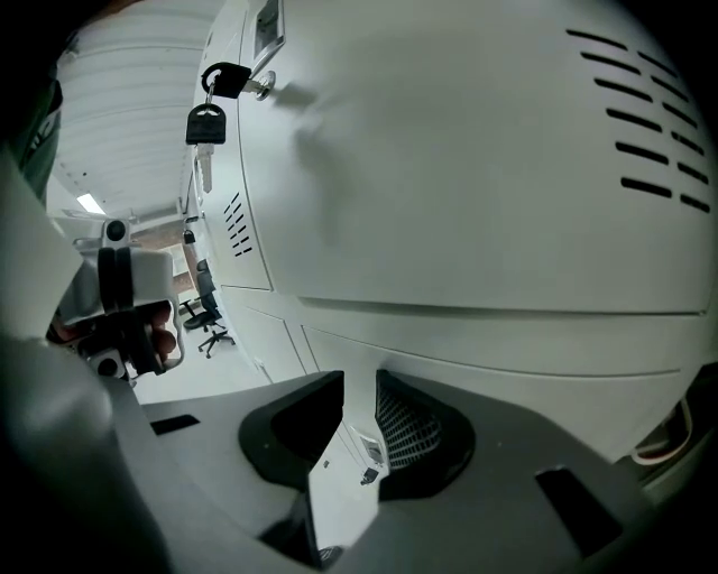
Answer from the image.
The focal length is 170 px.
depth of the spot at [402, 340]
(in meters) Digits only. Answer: 0.080
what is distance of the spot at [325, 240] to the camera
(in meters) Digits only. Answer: 0.079
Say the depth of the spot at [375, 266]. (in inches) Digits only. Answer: 2.7
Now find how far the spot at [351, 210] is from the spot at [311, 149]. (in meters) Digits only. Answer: 0.037
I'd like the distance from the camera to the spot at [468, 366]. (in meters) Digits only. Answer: 0.064
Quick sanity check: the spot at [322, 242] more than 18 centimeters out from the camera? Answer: no
